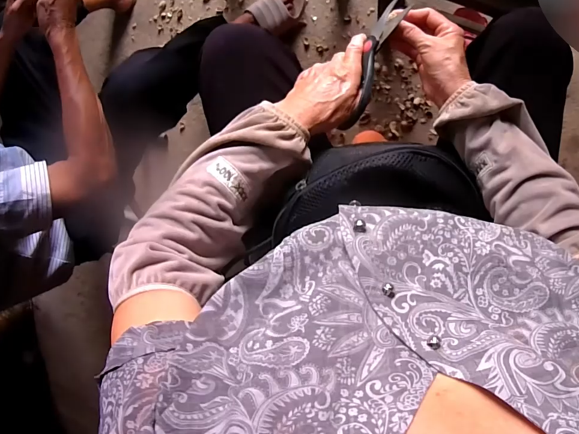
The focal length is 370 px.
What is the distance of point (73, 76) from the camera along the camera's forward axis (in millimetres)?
468

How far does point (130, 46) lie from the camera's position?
3.074 feet

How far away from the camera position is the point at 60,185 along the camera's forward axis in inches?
17.40

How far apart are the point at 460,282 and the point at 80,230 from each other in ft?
2.184

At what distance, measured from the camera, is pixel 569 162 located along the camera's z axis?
703 millimetres

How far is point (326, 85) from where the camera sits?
1.308 ft

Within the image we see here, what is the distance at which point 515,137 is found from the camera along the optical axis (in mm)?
325

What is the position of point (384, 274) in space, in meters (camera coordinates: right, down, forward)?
(0.065, 0.040, 0.249)

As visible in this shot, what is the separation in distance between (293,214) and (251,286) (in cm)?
13.9

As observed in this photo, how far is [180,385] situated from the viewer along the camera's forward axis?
0.631 ft

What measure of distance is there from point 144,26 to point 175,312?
93.8 centimetres

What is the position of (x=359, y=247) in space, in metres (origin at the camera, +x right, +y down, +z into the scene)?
(0.048, 0.021, 0.253)

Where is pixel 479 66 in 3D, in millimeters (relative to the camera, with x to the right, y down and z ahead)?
(216, -181, 369)

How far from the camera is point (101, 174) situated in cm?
49.4

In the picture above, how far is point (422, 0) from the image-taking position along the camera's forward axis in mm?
717

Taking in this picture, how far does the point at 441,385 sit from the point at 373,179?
22.0 centimetres

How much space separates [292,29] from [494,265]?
2.527 ft
